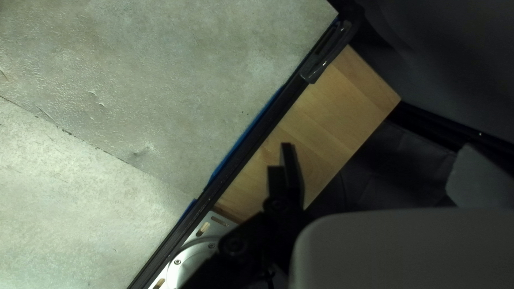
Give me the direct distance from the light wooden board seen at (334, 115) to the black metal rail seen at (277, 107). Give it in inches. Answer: Around 3.6 inches.
